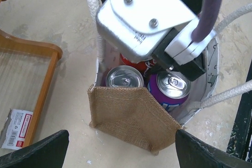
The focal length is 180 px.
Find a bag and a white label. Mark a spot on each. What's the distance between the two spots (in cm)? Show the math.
Bag: at (134, 121), depth ~ 29.2 cm
White label: at (14, 127), depth ~ 30.6 cm
Difference across the image ~ 20.7 cm
Depth difference = 30.6 - 29.2 = 1.4 cm
Straight-line distance = sqrt(difference across the image**2 + depth difference**2) = sqrt(20.7**2 + 1.4**2) = 20.7 cm
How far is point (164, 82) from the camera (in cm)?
26.2
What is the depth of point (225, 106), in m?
0.389
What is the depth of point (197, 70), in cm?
16.8
